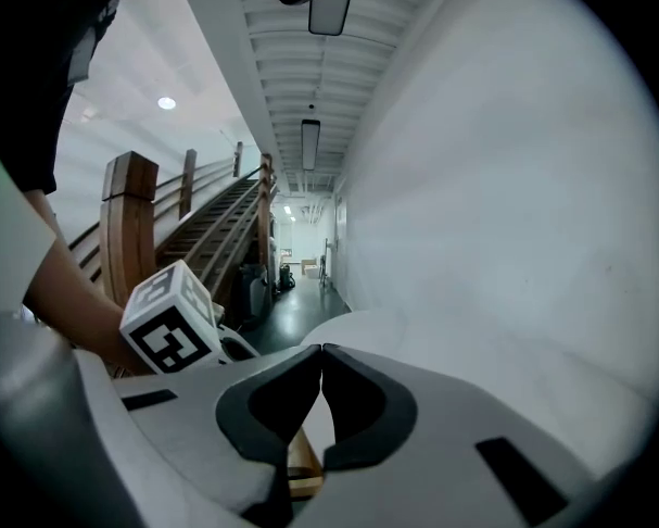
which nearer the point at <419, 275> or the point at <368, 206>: point at <419, 275>
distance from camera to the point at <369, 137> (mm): 1525
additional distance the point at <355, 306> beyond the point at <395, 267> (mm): 916
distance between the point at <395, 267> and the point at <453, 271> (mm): 519
